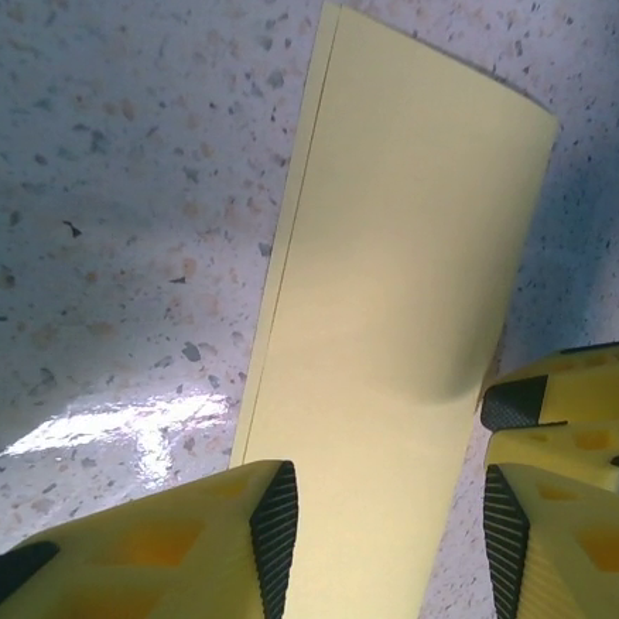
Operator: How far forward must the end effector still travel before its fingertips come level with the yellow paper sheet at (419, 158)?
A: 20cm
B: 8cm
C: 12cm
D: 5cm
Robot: B
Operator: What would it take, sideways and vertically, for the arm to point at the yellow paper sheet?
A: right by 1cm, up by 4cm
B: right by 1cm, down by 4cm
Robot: A
